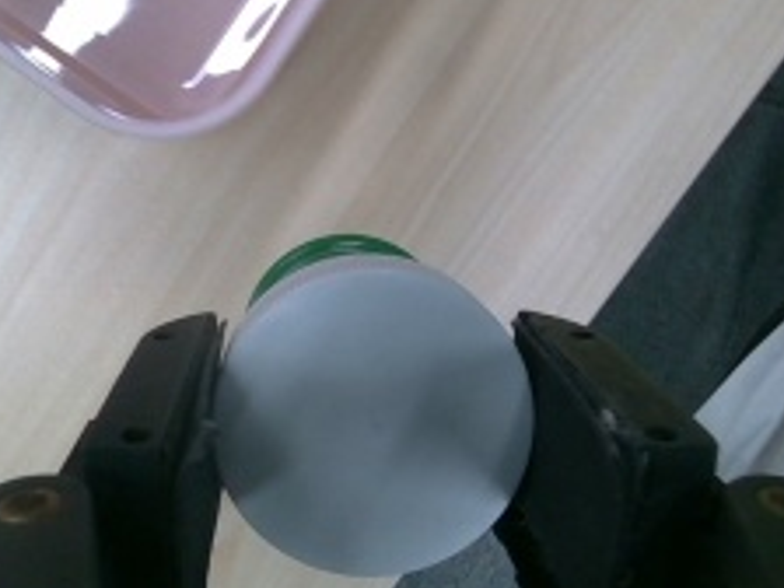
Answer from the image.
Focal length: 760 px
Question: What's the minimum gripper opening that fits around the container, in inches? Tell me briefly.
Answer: About 1.6 inches, judging by the image.

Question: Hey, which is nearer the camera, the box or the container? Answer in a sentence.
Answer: The container is closer to the camera.

